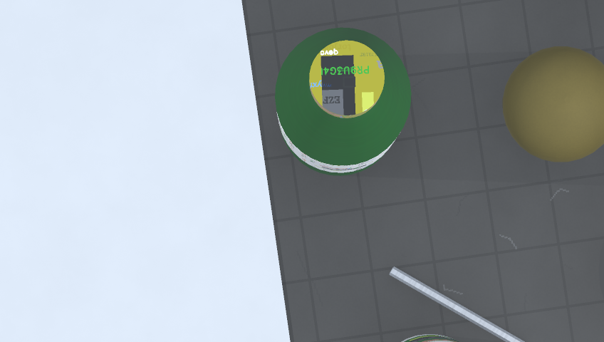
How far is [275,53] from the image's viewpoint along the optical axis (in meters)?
1.119

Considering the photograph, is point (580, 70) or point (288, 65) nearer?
point (288, 65)

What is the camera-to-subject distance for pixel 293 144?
100.7 centimetres

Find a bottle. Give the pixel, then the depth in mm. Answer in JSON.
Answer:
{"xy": [342, 100], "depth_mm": 886}

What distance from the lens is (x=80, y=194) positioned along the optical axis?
1981mm

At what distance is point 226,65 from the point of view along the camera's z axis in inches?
78.17

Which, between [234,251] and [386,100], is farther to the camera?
[234,251]

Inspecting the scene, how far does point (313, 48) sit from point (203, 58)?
1030 mm

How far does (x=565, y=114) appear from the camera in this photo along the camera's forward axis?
1.061 meters

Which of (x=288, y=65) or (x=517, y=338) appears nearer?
(x=288, y=65)

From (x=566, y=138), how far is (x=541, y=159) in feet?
0.090

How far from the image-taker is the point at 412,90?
1.118m

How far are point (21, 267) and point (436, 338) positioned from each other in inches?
38.89

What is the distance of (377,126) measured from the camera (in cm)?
95.3

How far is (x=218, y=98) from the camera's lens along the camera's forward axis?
1984 mm

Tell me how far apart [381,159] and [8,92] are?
0.922m

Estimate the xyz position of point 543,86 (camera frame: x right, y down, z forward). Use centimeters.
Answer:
(11.5, -4.0, 106.4)

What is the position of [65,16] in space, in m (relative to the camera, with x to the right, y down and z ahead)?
(-0.211, -0.138, 1.988)
